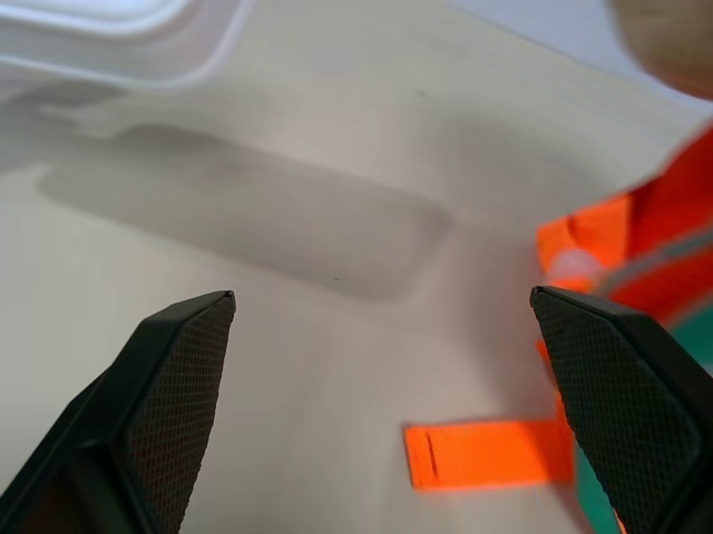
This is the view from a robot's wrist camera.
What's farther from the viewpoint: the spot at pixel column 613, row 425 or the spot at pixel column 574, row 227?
The spot at pixel column 574, row 227.
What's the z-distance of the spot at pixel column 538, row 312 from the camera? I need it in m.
0.102 m.
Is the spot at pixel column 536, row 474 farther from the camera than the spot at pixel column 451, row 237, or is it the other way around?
The spot at pixel column 451, row 237.
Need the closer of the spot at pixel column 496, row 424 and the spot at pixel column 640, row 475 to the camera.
The spot at pixel column 640, row 475.
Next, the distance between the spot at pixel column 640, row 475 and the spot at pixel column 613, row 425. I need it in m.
0.009 m.
